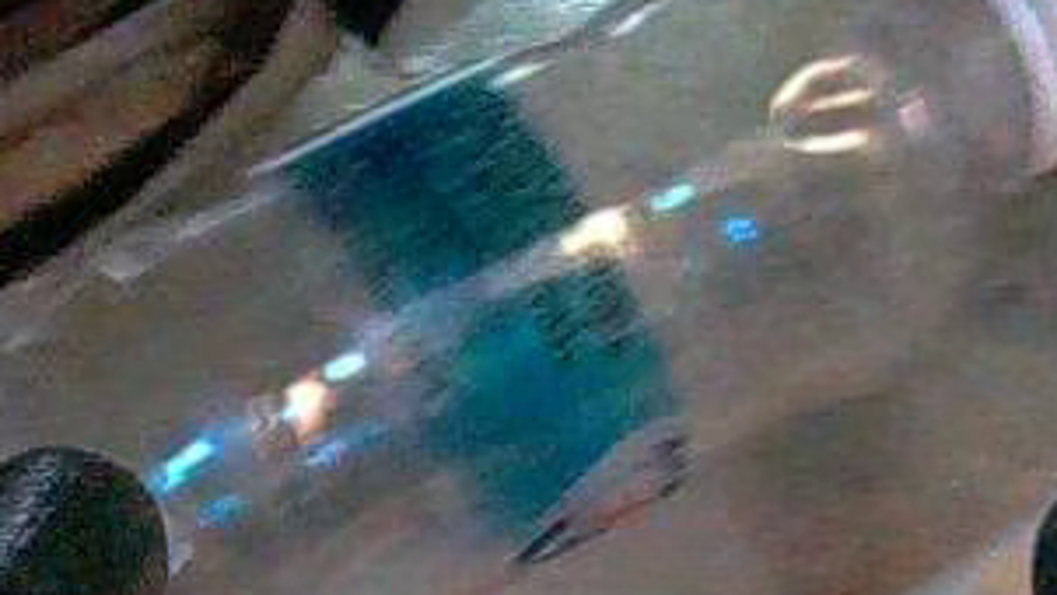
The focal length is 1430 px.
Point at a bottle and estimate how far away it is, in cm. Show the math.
Location: (470, 323)
Edges: (464, 70), (672, 487)
Apparent size = sqrt((672 - 464)^2 + (487 - 70)^2) = 466 px
Physical size ≈ 5.3 cm
Depth = focal length * physical size / apparent size = 1430 * 5.3 / 466 = 16.3 cm
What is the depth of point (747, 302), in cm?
15.7
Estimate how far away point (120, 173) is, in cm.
31.4
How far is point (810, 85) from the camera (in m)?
0.16
